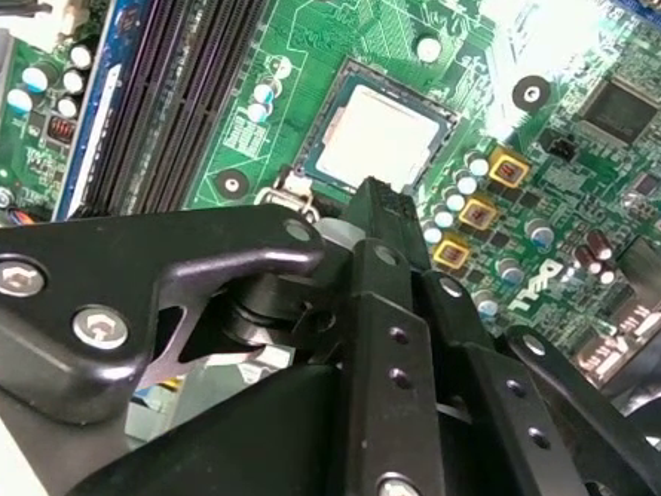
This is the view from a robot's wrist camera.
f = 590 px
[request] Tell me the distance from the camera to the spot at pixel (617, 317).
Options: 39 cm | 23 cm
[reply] 23 cm
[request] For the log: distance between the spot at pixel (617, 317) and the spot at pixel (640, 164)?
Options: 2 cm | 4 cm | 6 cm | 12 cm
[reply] 6 cm
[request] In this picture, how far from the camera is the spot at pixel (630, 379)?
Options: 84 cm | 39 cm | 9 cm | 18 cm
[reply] 18 cm
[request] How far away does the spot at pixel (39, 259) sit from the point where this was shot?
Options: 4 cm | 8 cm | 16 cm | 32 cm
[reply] 8 cm
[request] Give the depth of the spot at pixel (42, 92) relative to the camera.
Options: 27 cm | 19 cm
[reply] 19 cm
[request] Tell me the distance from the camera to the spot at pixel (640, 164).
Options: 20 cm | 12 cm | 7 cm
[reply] 20 cm
